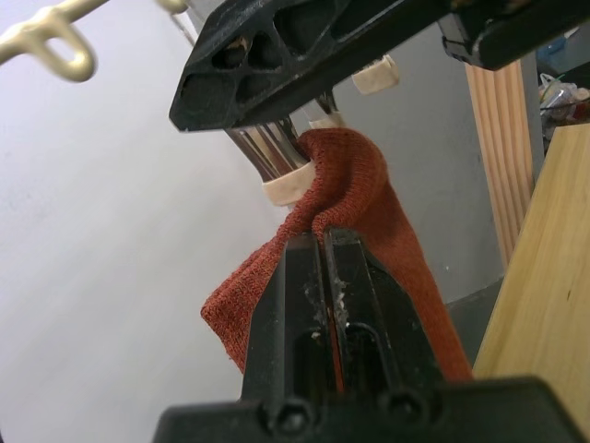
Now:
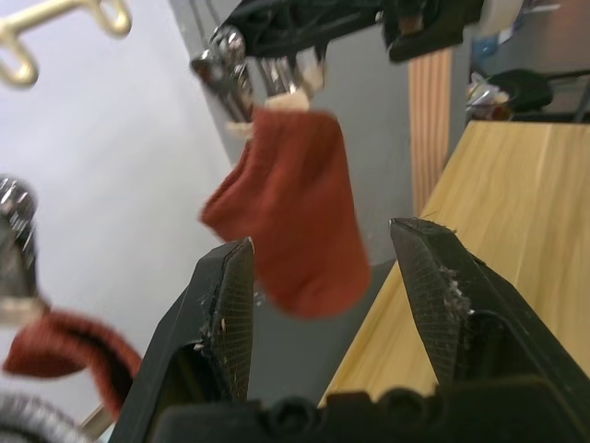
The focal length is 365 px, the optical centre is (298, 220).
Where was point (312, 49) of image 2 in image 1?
moved
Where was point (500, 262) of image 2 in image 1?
out of view
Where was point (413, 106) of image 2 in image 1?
[480, 122]
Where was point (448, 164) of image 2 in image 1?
[537, 183]
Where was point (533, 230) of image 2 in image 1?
out of view
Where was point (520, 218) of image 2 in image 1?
out of view
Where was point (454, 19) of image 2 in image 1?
moved
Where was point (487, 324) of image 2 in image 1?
on the gripper
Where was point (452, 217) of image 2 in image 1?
[558, 250]
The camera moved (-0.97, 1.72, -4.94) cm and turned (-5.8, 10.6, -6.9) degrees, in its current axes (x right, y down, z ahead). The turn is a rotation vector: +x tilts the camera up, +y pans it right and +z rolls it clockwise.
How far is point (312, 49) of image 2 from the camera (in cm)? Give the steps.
Same point in image 1: it moved, so can't triangulate
Depth by eye ~ 14.4 cm
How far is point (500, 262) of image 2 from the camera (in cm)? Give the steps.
Same point in image 1: out of view, so can't triangulate
Depth by eye ~ 32.2 cm
